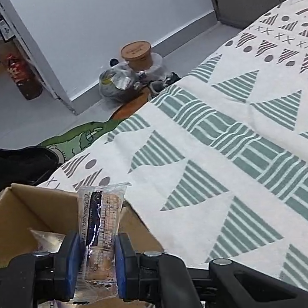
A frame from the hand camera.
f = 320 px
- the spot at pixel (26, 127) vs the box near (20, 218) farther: the spot at pixel (26, 127)
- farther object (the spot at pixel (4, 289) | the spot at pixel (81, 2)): the spot at pixel (81, 2)
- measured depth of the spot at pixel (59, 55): 130.6 cm
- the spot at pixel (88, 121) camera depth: 139.1 cm
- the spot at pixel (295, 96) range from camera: 41.0 cm
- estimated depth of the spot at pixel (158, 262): 9.6 cm
